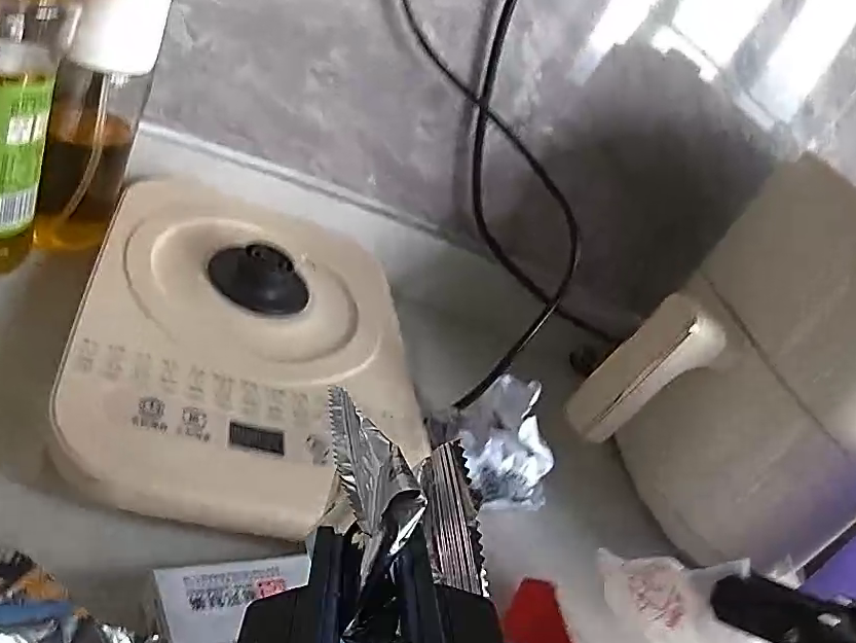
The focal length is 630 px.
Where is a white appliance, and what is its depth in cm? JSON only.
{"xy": [219, 323], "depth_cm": 29.3}
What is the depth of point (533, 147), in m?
0.395
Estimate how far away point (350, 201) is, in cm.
40.4
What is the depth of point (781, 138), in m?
0.395
